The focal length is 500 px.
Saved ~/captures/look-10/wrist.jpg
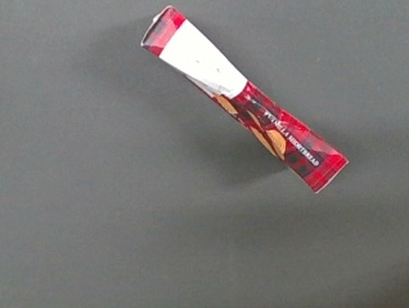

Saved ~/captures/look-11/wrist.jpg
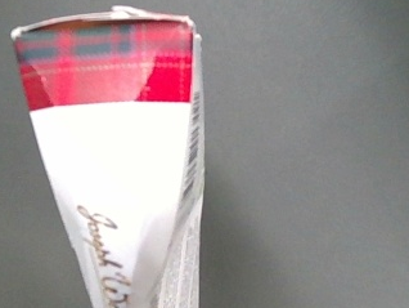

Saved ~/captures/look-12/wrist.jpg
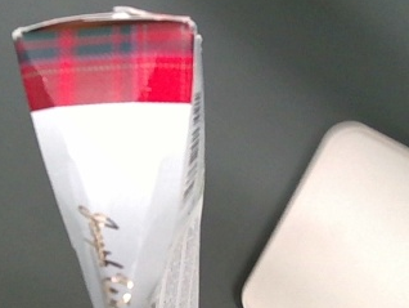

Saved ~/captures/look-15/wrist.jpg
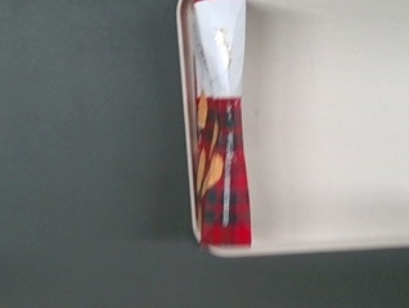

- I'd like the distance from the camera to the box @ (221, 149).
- Its depth is about 39.2cm.
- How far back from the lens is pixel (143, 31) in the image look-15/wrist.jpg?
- It's roughly 47.6cm from the lens.
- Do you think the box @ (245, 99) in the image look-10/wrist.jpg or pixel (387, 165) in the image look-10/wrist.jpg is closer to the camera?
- The box @ (245, 99) in the image look-10/wrist.jpg is nearer the lens.
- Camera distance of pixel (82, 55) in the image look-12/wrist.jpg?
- The depth is 12.0cm.
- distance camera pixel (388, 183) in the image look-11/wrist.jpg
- Pixel (388, 183) in the image look-11/wrist.jpg sits about 41.5cm away.
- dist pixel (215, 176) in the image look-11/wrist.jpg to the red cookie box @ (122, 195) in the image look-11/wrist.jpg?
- 30.4cm
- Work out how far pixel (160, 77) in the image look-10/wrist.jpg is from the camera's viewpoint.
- Estimated at 52.9cm.
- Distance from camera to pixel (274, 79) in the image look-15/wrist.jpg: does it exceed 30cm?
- yes
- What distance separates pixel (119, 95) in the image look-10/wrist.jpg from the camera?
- Looks like 53.1cm.
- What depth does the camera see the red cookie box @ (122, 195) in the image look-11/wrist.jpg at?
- Close to 11.8cm.
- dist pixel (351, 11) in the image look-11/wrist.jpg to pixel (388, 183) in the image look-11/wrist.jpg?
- Best guess: 14.1cm.
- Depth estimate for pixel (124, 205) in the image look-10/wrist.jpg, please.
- Looks like 56.3cm.
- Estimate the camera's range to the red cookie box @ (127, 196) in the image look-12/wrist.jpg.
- That's 11.9cm.
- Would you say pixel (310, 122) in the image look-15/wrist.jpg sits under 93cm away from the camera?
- yes
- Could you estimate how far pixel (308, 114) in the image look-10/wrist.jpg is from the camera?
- It's 54.9cm away.
